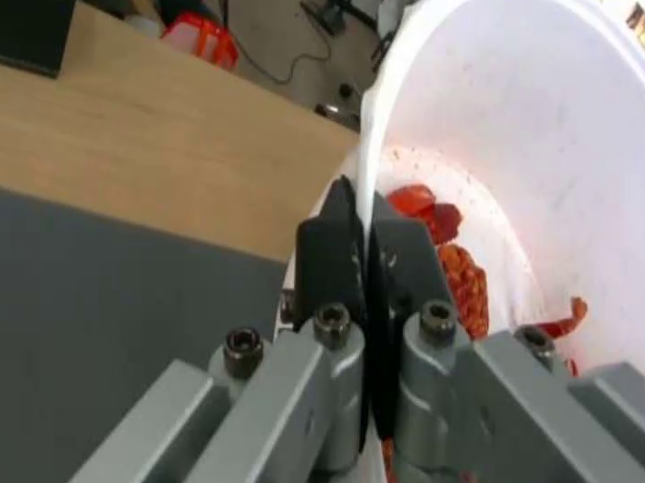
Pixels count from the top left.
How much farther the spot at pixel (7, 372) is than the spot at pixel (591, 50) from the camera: 5.3 in.
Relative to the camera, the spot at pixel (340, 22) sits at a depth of 119.2 in.
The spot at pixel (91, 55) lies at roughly 20.2 in from the camera.
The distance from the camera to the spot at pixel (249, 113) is 25.9 in.
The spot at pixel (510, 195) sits 9.7 in from the camera.
